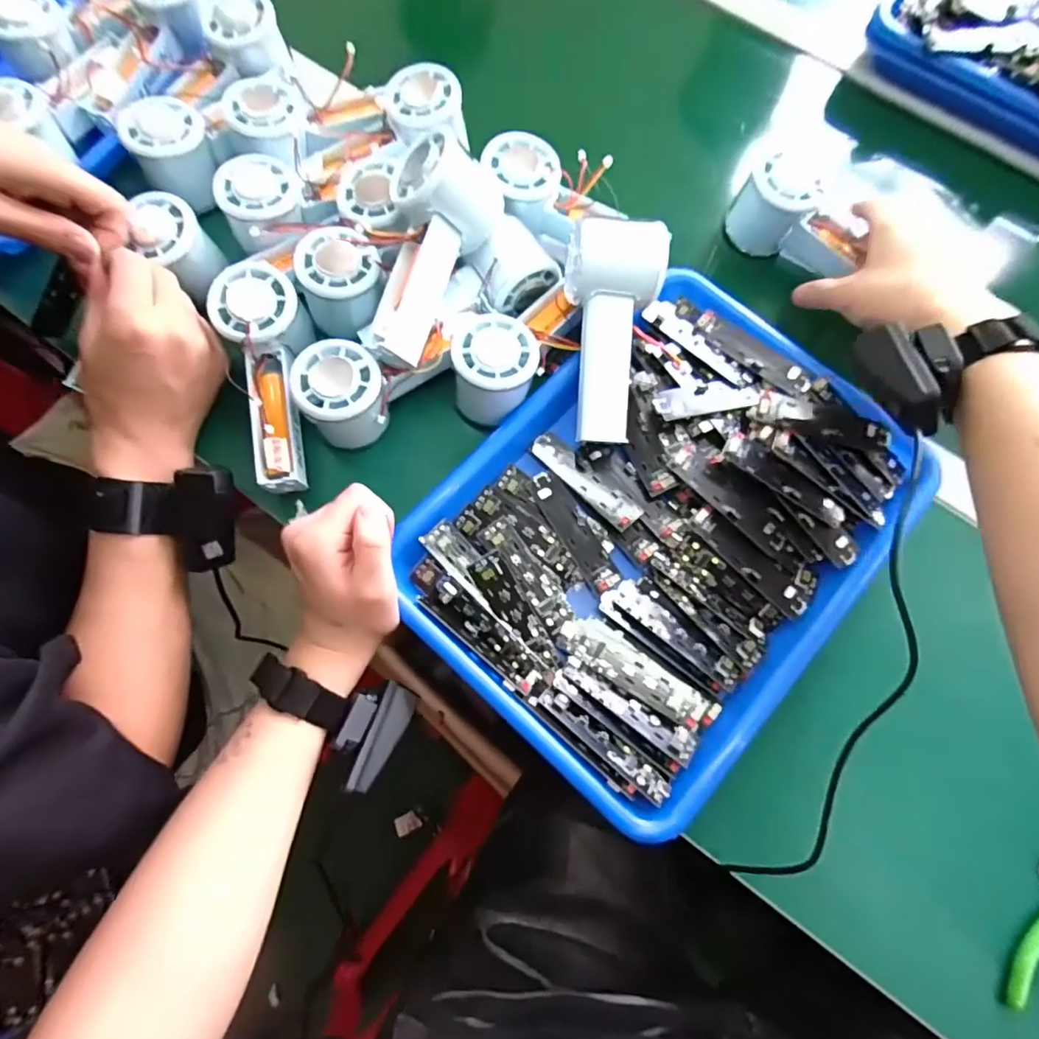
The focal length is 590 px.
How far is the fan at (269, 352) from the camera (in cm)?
41.0
